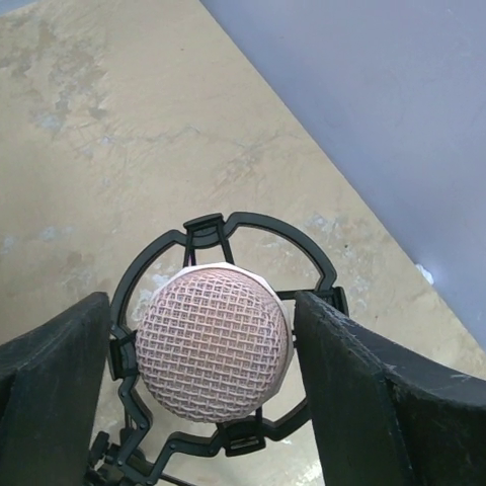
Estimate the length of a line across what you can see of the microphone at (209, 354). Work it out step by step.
True span ≈ 4.7 cm
Endpoints: (183, 417), (246, 270)
Span in the image = √((246 - 183)² + (417 - 270)²) = 160 px
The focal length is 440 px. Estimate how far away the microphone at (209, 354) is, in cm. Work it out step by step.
Distance = focal length × true span / span in the image = 440 × 4.7 / 160 = 12.9 cm
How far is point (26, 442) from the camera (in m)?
0.081
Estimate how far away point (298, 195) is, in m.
0.449
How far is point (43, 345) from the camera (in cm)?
9.5
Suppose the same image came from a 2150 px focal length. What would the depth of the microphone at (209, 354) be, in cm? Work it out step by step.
Distance = focal length × true span / span in the image = 2150 × 4.7 / 160 = 63.2 cm
